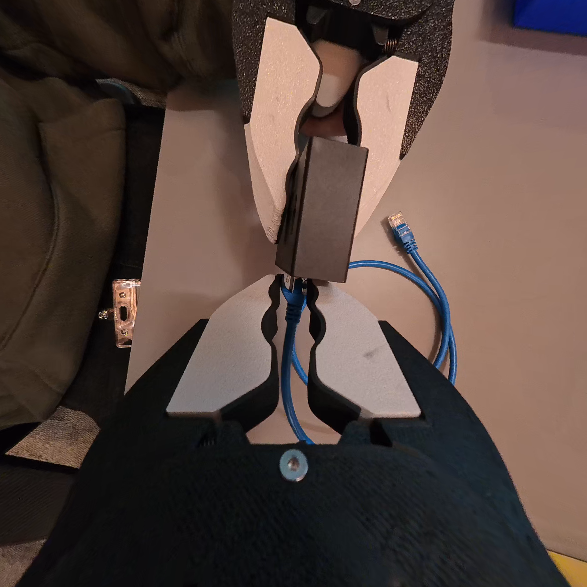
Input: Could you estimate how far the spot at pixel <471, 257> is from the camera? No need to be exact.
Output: 24 cm
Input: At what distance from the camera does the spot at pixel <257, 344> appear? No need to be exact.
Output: 8 cm
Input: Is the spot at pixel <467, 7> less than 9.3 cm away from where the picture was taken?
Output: no
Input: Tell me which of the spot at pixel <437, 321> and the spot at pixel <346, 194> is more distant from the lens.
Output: the spot at pixel <437, 321>
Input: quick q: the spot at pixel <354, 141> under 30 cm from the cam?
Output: yes
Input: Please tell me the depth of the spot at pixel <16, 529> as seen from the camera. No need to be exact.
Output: 25 cm
